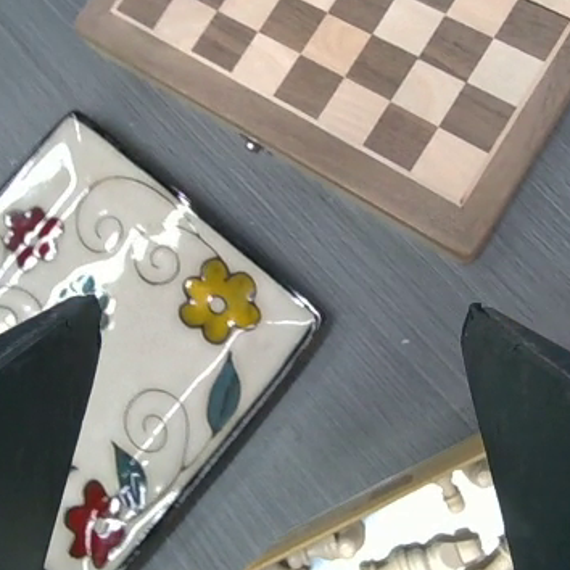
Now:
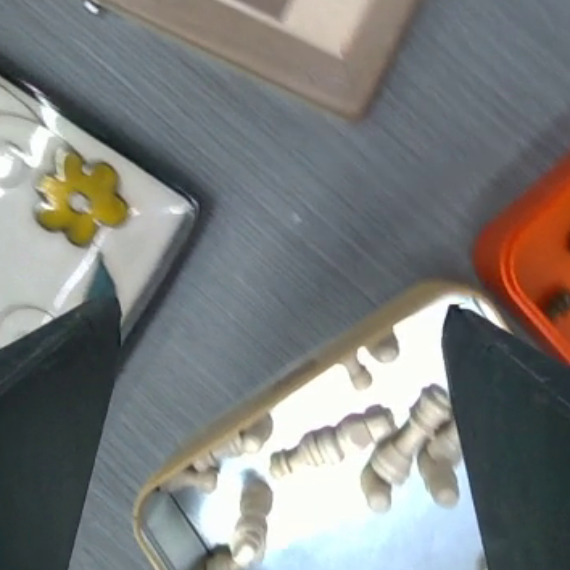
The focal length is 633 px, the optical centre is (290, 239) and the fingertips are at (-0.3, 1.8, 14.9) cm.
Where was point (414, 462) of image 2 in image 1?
out of view
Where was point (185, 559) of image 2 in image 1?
out of view
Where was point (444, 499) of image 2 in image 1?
out of view
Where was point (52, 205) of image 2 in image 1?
[193, 304]
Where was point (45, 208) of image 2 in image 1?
[187, 306]
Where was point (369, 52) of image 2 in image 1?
[484, 203]
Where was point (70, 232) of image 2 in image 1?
[206, 330]
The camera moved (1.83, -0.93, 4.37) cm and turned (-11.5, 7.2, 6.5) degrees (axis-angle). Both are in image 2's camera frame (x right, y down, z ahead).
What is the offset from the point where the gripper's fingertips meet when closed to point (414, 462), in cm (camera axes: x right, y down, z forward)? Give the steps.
Match in image 1: out of view, so can't triangulate
Estimated depth ≈ 30.6 cm
Right of the camera = (x − centre x) × depth / focal length = (414 − 290) × 30.6 / 633 = 6.0 cm
Down from the camera = (y − centre y) × depth / focal length = (462 − 239) × 30.6 / 633 = 10.8 cm
Offset = (right, down, depth) − fingertips = (6.0, 10.8, 30.6) − (-0.3, 1.8, 14.9) = (6.3, 9.0, 15.7) cm
Between the fingers? no
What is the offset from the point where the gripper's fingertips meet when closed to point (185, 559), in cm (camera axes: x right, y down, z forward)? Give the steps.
Match in image 1: out of view, so can't triangulate
Estimated depth ≈ 29.1 cm
Right of the camera ≈ -4.9 cm
Down from the camera ≈ 14.9 cm
Offset = (right, down, depth) − fingertips = (-4.9, 14.9, 29.1) − (-0.3, 1.8, 14.9) = (-4.6, 13.1, 14.2) cm
Between the fingers? no
